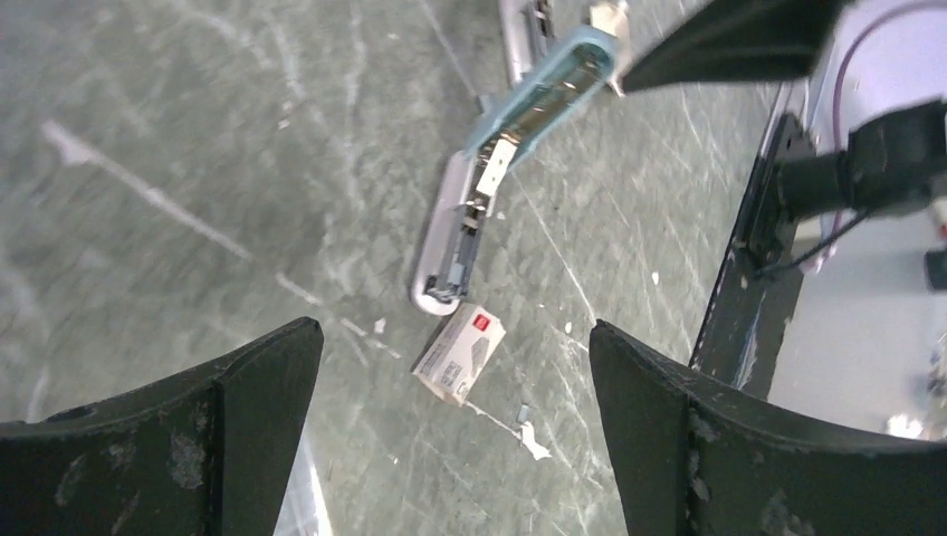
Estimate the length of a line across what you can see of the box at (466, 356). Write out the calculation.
Actual size: about 3.3 cm
Edges: (437, 336), (483, 368)
Size in the image = sqrt((483 - 437)^2 + (368 - 336)^2) = 56 px
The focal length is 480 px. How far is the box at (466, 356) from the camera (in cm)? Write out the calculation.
Distance from the camera = focal length * actual size / size in the image = 480 * 3.3 / 56 = 28.3 cm
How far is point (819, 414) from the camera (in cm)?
52.0
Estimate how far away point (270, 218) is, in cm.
25.0
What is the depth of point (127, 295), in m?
0.21
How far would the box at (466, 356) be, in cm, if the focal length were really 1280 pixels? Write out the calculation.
Distance from the camera = focal length * actual size / size in the image = 1280 * 3.3 / 56 = 75.4 cm
